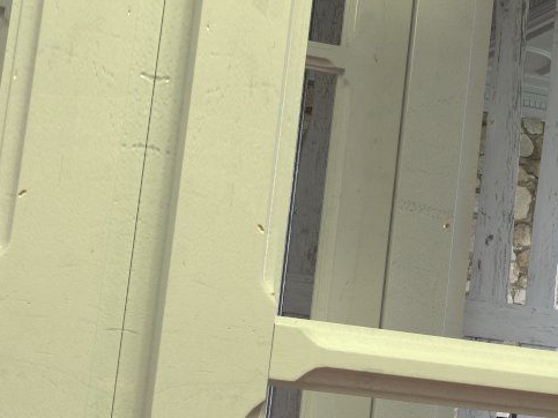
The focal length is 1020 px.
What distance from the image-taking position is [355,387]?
61 centimetres

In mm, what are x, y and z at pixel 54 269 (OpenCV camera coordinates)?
(-122, 33, 551)

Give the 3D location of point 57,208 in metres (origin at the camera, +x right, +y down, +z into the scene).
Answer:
(-0.12, 0.00, 0.55)

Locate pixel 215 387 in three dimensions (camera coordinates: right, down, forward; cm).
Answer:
(-4, 10, 57)

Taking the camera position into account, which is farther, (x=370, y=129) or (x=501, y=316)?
(x=501, y=316)

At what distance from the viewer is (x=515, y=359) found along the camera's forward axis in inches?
25.1

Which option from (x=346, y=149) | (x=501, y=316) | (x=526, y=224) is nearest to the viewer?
(x=346, y=149)

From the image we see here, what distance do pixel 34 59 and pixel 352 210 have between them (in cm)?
100

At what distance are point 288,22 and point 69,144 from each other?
148 mm

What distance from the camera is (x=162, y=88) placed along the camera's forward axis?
0.60 meters

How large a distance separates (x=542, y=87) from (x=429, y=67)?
5.25 meters

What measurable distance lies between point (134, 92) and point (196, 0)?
0.07 metres

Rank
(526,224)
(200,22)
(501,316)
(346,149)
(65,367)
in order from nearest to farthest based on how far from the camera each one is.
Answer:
(65,367)
(200,22)
(346,149)
(501,316)
(526,224)

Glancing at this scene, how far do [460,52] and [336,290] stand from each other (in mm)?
412

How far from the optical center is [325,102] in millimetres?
3179

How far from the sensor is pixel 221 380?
0.57 meters

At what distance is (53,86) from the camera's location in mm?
560

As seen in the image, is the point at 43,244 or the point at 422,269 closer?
the point at 43,244

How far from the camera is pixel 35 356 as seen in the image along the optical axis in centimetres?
54

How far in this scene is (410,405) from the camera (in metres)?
1.51

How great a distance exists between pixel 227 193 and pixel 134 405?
5.2 inches

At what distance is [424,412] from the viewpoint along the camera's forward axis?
1518 millimetres
